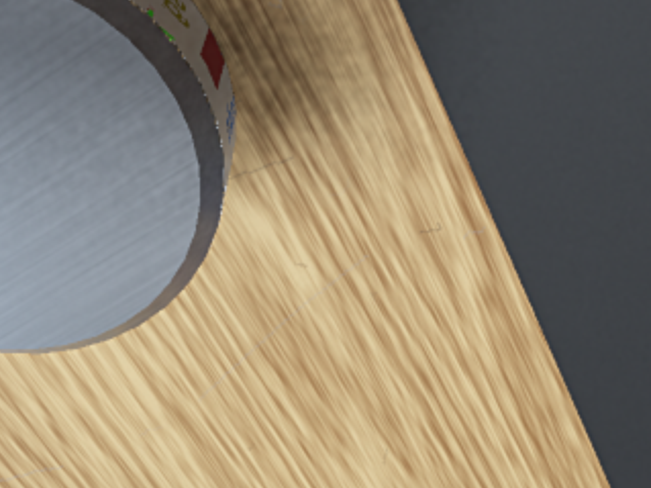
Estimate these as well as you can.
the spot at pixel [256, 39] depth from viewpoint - 21.3 cm
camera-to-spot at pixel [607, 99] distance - 21.9 cm
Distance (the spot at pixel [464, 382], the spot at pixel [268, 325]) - 5.2 cm
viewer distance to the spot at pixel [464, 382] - 25.7 cm
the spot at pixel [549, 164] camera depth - 22.7 cm
